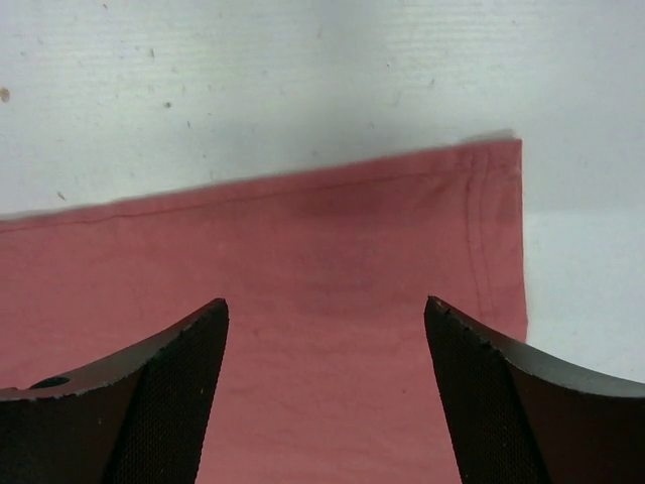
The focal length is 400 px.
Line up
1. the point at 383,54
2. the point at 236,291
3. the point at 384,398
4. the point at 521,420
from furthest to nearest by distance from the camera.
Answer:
the point at 384,398, the point at 236,291, the point at 383,54, the point at 521,420

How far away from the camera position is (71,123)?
0.171m

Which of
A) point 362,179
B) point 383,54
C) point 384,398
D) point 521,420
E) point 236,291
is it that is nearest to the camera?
point 521,420

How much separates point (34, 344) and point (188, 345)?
7.21 inches

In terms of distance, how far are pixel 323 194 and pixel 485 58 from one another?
8.6cm

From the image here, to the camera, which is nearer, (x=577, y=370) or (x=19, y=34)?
(x=577, y=370)

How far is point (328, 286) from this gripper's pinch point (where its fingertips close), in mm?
54

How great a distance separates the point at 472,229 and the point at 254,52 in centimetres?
12.3

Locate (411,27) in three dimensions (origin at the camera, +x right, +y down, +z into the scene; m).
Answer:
(0.031, -0.084, 0.151)

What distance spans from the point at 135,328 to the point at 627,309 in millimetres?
266

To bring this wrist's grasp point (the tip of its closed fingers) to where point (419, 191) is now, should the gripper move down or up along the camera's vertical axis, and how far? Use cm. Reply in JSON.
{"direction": "up", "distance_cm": 4.4}

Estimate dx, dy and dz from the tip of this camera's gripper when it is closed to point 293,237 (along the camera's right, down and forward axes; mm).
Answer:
(-16, -23, 42)

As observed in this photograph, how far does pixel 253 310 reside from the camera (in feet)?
0.694

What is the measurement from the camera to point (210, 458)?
27.1 centimetres

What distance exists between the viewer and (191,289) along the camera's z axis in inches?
8.13

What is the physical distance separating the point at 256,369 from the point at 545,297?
0.164m

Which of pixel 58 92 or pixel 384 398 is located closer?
pixel 58 92

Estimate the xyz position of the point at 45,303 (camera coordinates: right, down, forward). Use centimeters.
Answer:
(-15.5, 3.0, 21.4)

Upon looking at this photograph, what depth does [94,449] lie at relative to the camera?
64mm

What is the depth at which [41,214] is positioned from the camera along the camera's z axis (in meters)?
0.192

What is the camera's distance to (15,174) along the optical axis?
0.182 metres

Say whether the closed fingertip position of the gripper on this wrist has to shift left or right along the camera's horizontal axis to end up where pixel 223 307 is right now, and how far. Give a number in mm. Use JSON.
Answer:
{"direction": "left", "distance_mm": 37}

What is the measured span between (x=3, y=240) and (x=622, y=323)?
1.064 ft

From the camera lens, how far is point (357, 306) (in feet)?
0.684

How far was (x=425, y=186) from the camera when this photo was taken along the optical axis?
0.585ft

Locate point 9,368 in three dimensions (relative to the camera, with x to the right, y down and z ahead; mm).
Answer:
(-194, 72, 236)
